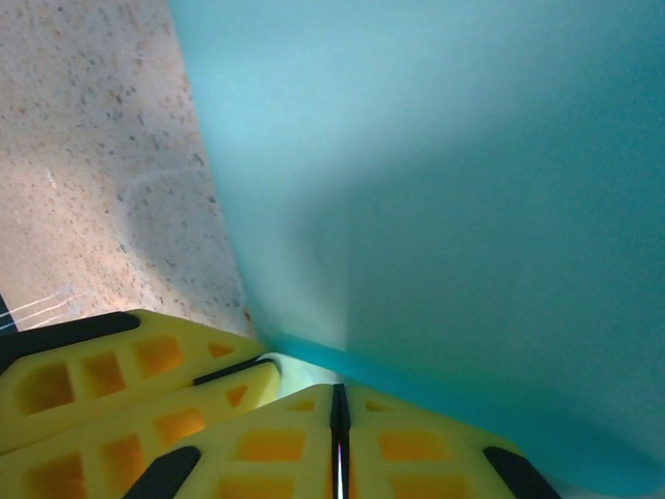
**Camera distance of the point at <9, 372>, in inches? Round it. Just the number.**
3

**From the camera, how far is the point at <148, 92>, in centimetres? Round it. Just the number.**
11

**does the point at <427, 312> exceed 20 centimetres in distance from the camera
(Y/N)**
N

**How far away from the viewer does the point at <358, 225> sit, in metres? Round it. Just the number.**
0.08

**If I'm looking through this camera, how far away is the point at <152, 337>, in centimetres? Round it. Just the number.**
10

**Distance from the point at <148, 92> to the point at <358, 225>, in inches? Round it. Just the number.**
3

